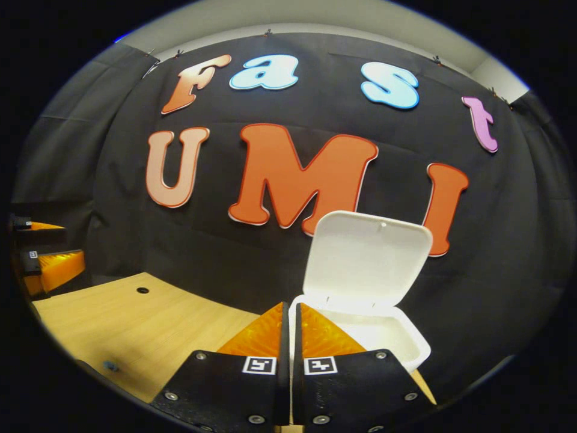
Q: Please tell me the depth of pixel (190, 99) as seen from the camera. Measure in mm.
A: About 489 millimetres.
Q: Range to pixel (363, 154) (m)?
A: About 0.442 metres.
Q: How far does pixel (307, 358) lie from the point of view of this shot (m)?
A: About 0.064 metres.
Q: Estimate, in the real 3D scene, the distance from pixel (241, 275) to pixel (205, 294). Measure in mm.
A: About 192 millimetres.
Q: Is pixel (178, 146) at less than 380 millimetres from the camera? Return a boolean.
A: False
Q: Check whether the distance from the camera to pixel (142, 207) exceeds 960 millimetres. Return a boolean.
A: False
